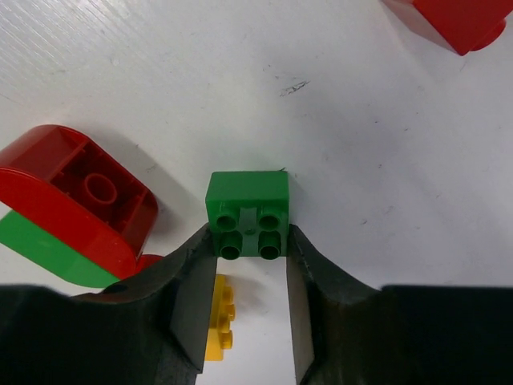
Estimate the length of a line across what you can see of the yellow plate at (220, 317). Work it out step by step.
Actual size ≈ 4.1 cm
Opposite edges: (217, 360), (227, 280)
Apparent size = √((227 - 217)² + (360 - 280)²) = 81 px
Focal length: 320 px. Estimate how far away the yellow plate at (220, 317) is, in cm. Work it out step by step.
Distance from the camera = focal length · actual size / apparent size = 320 · 4.1 / 81 = 16.2 cm
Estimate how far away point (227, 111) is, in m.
0.116
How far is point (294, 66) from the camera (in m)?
0.106
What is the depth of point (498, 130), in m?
0.120
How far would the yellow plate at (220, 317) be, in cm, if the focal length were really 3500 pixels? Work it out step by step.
Distance from the camera = focal length · actual size / apparent size = 3500 · 4.1 / 81 = 177.2 cm
